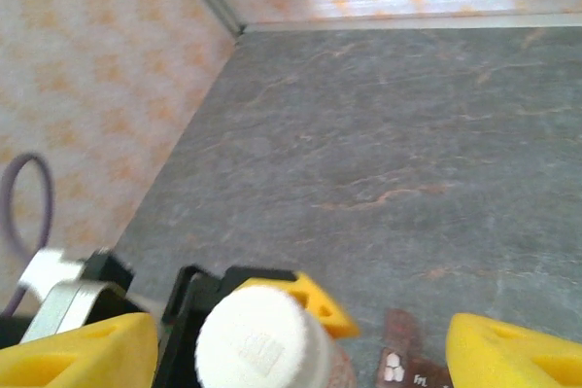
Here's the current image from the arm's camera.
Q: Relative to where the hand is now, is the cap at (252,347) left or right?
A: left
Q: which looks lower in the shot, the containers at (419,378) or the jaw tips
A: the containers at (419,378)
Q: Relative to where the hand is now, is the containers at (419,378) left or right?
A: right
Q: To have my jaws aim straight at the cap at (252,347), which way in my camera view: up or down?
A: down
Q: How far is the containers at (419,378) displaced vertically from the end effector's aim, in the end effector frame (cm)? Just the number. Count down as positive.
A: +23.7
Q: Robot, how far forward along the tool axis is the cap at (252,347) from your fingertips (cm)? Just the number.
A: 1.9
